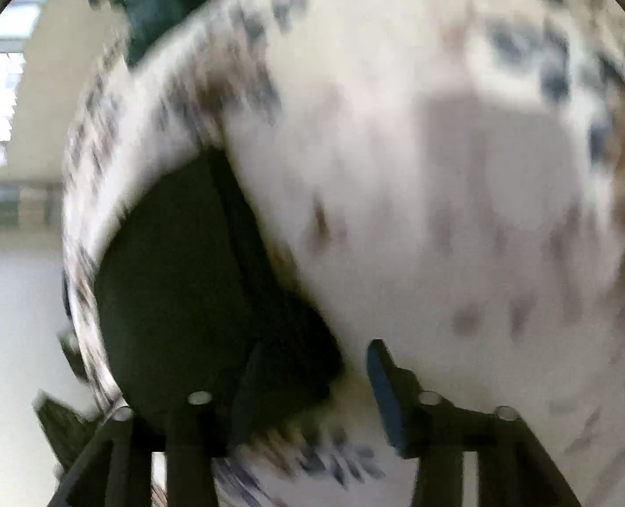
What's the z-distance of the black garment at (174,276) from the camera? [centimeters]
22.2 cm
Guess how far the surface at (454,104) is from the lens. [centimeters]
12.2 cm
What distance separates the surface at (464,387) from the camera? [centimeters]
11.9 cm
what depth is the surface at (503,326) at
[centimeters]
11.0 cm
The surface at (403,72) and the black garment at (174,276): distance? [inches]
9.5 in
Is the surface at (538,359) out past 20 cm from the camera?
no
